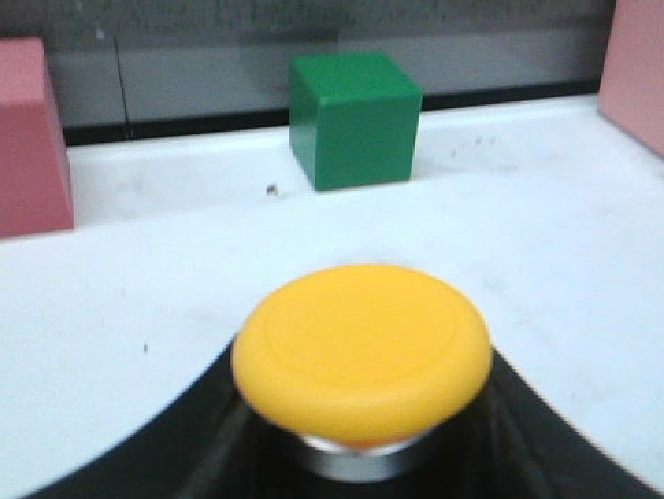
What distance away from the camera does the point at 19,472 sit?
19.1cm

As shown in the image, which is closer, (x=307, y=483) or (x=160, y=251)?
(x=307, y=483)

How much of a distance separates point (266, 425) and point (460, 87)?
1.072 ft

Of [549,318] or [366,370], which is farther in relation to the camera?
[549,318]

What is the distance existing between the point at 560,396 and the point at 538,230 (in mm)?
97

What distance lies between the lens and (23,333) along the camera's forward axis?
23.2cm

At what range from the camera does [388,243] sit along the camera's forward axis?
11.16 inches

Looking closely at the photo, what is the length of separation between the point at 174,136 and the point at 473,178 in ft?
0.51

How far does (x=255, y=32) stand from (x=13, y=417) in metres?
0.20

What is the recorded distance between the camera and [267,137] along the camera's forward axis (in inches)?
13.76

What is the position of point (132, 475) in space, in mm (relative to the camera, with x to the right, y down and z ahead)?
(-21, 24, 75)

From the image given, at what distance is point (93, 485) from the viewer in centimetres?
7.2

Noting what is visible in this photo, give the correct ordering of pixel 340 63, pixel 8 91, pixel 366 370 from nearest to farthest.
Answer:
pixel 366 370 → pixel 8 91 → pixel 340 63

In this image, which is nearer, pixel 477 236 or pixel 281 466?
pixel 281 466

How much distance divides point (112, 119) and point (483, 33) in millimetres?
200

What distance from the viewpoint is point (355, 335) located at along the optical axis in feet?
0.33

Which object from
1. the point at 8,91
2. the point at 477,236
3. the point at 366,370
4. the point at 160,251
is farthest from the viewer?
the point at 477,236

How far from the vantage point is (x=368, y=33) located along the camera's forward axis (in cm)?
34.1

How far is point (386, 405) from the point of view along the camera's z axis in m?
0.09

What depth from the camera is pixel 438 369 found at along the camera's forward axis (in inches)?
3.68

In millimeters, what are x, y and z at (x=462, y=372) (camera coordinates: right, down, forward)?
(18, 17, 94)

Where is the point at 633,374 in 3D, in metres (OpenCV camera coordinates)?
(0.105, 0.044, 0.232)

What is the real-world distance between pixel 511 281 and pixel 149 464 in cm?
21.2
